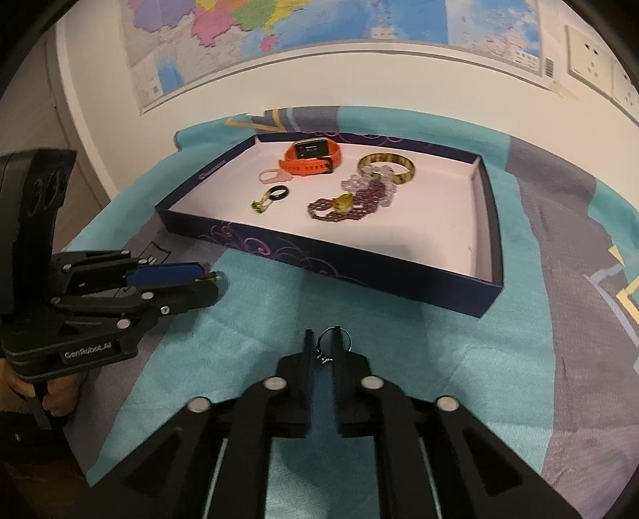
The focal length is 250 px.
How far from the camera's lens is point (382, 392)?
71 millimetres

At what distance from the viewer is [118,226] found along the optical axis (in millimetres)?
268

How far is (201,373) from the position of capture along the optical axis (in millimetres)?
125

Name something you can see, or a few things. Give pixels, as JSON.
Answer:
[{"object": "silver ring", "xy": [334, 342]}]

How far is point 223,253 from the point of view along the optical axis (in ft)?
0.616

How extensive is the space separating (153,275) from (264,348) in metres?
0.095

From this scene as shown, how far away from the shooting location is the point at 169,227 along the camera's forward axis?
21.6 centimetres

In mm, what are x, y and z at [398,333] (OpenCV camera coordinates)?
(42, 31, 127)

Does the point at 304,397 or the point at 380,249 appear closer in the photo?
the point at 304,397

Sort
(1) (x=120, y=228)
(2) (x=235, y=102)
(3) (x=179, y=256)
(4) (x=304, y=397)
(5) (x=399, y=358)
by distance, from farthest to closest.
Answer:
(2) (x=235, y=102)
(1) (x=120, y=228)
(3) (x=179, y=256)
(5) (x=399, y=358)
(4) (x=304, y=397)

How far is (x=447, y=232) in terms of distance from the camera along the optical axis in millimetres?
171

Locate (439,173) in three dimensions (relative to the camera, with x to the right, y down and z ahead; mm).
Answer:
(130, -113, 228)

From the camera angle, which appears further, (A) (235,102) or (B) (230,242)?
(A) (235,102)

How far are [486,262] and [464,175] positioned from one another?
0.140 m

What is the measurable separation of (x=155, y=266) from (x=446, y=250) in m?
0.207

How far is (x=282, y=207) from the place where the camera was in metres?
0.214

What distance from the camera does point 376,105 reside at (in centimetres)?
29.0

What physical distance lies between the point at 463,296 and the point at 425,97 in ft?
0.974
